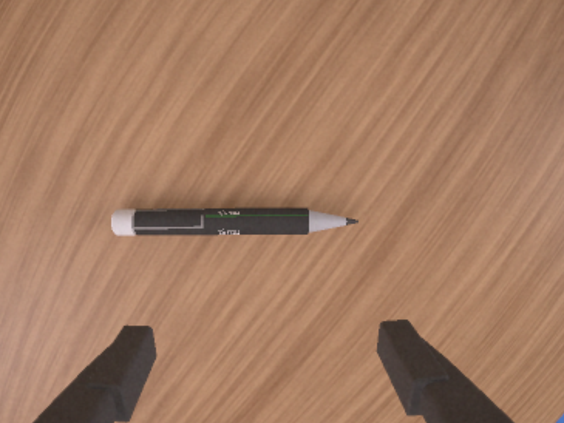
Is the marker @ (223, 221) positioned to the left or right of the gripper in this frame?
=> left
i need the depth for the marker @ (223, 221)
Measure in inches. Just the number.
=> 6.5
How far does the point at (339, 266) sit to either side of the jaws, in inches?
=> 1.3 to the right
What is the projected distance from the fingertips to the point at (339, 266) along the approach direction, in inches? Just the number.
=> 3.1
